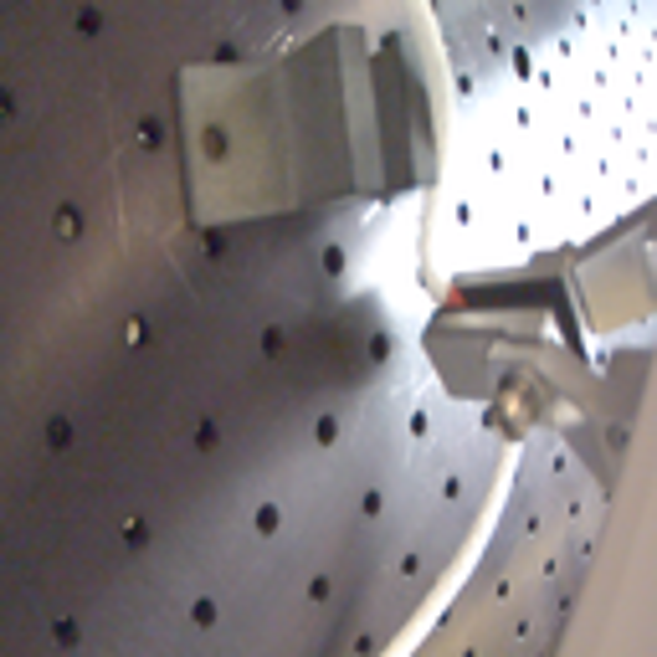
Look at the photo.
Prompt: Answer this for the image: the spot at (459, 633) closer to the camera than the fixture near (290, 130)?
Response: Nope

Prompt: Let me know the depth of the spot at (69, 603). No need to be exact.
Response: 0.10 m

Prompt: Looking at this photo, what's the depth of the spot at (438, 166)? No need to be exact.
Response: 0.12 m

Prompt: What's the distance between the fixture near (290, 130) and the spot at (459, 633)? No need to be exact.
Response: 0.14 m

